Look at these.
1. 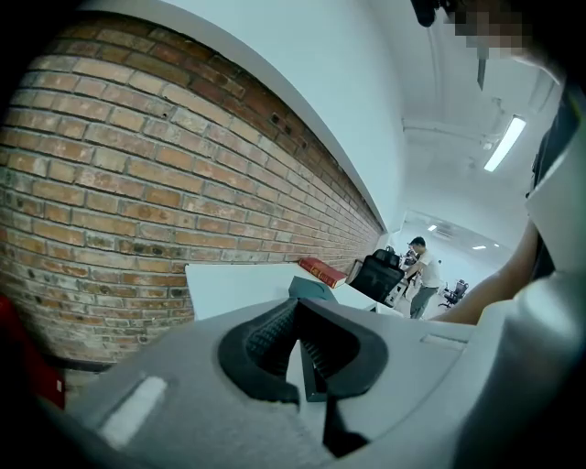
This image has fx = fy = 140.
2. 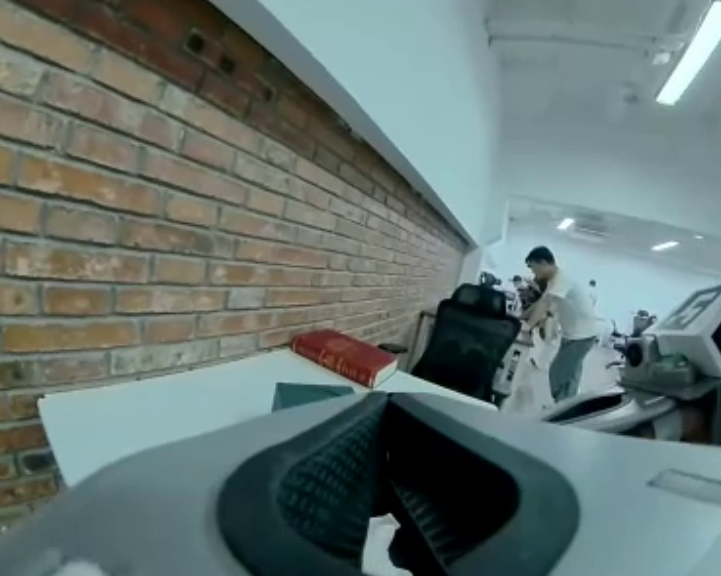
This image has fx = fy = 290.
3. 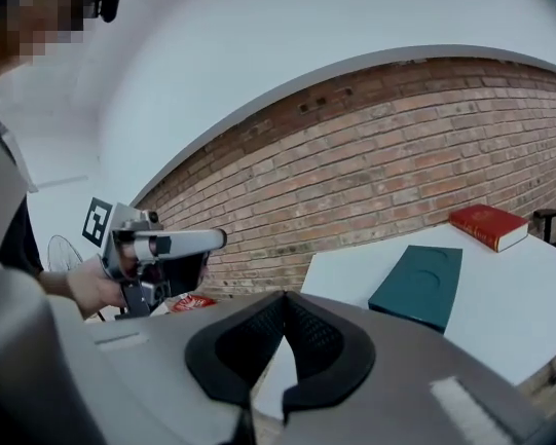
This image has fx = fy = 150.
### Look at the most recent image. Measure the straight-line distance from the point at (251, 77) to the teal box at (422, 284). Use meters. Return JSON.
{"result_m": 0.81}

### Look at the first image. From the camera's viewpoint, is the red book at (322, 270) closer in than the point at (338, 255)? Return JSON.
{"result": true}

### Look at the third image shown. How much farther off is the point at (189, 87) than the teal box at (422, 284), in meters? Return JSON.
{"result_m": 0.32}

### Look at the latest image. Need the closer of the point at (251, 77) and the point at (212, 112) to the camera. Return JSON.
{"result": "point at (251, 77)"}

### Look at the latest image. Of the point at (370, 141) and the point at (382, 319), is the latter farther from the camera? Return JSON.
{"result": false}

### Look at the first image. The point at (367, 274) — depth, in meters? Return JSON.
{"result_m": 1.52}

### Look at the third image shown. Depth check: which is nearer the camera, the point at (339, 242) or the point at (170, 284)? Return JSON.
{"result": "point at (170, 284)"}

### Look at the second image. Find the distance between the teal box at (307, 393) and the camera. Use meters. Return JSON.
{"result_m": 0.53}

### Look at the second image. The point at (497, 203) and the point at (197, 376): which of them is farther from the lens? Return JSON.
{"result": "point at (497, 203)"}

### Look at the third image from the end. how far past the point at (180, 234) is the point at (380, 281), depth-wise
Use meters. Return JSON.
{"result_m": 1.01}

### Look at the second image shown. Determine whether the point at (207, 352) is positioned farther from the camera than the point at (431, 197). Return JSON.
{"result": false}

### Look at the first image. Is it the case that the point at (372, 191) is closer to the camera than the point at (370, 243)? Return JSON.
{"result": true}

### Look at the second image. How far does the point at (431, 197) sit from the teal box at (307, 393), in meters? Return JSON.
{"result_m": 1.19}

